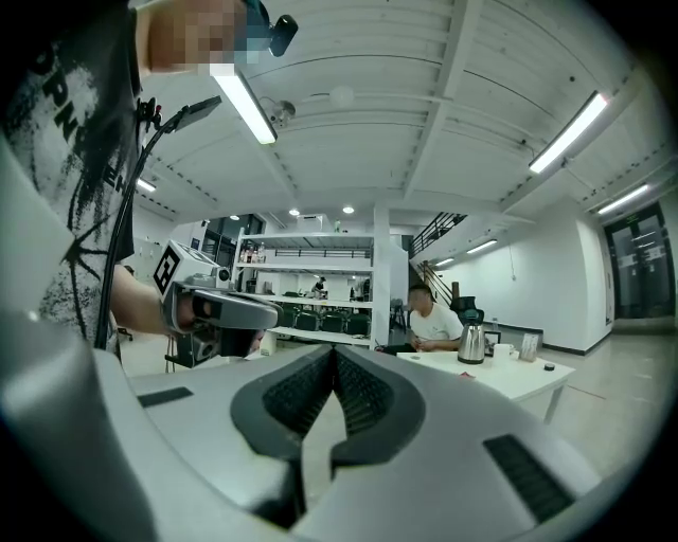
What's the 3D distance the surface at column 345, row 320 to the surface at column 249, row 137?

2488 millimetres

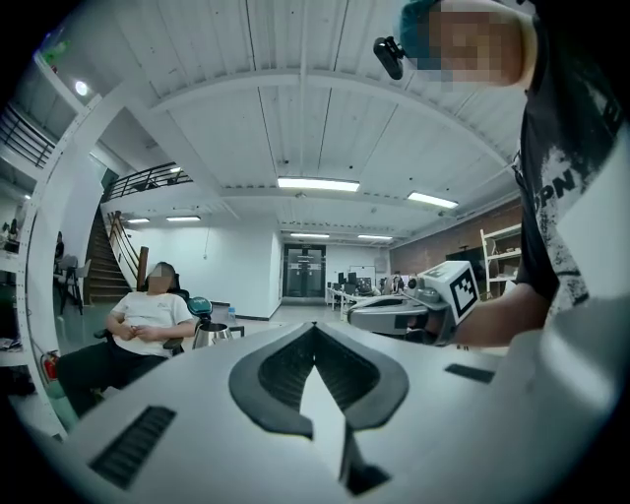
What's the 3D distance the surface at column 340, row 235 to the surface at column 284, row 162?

3095 millimetres

